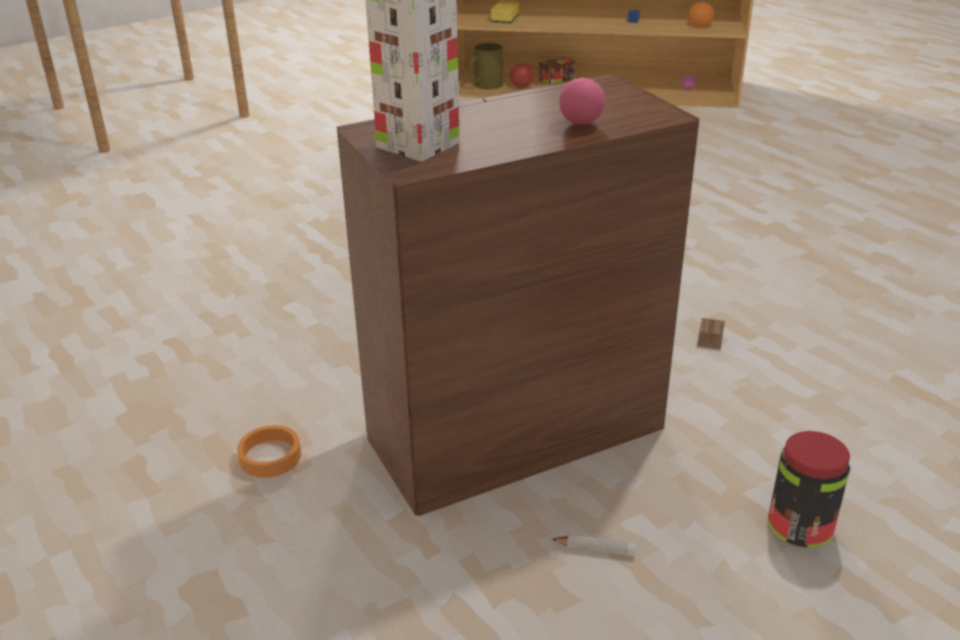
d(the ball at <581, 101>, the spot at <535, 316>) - 0.3 metres
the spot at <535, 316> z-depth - 1.3 metres
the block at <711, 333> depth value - 1.7 metres
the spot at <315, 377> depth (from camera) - 1.6 metres
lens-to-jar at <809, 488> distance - 1.2 metres
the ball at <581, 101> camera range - 1.2 metres
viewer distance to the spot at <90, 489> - 1.4 metres
